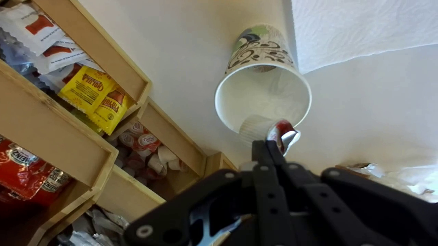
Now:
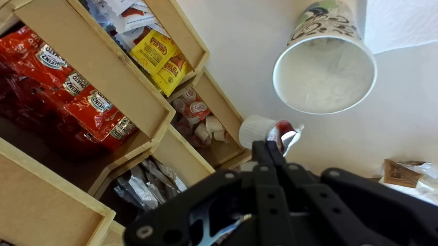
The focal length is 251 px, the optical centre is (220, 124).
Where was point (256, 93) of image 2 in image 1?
[206, 118]
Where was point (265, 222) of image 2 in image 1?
on the gripper
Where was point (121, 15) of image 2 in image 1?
[44, 55]
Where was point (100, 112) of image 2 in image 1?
[25, 166]
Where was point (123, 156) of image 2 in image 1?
[59, 212]
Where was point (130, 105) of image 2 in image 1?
[61, 154]
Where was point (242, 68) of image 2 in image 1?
[188, 95]
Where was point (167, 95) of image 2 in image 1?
[109, 133]
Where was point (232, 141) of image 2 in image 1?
[188, 169]
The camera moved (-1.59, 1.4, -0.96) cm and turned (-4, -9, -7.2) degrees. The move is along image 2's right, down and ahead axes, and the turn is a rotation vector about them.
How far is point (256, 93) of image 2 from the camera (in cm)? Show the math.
Match in image 1: (206, 118)
Lens distortion: small
Without the rotation = (206, 118) rotated by (4, 9, 7.2) degrees = (247, 101)
Shift in x = 247 - 256 = -9 px, too small to triangulate
Depth ≈ 42.5 cm
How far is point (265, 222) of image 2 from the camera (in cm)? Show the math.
Match in image 1: it moves with the camera, so can't triangulate
Depth ≈ 8.1 cm
